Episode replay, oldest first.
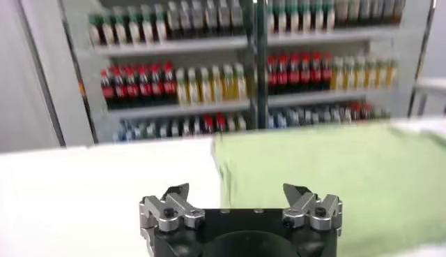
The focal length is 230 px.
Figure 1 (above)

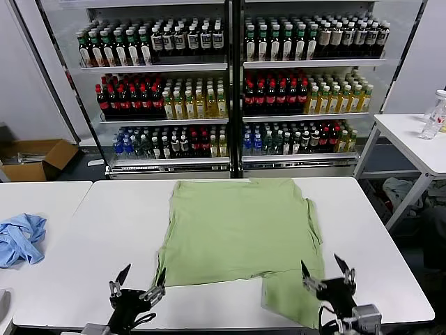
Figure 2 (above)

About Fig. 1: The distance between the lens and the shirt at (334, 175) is 36.3 centimetres.
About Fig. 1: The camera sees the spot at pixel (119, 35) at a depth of 120.5 centimetres.
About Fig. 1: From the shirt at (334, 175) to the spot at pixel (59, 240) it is 40.5 centimetres.
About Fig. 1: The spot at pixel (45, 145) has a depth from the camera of 212.0 centimetres.
